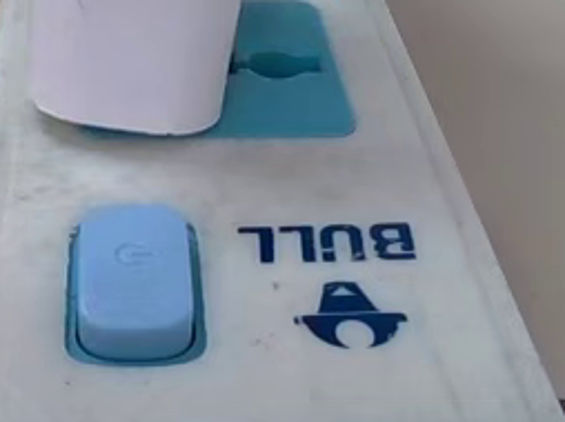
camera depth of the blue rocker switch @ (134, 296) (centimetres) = 8.0
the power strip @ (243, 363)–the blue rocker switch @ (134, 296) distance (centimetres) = 1.2
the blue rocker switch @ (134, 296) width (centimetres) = 1.2
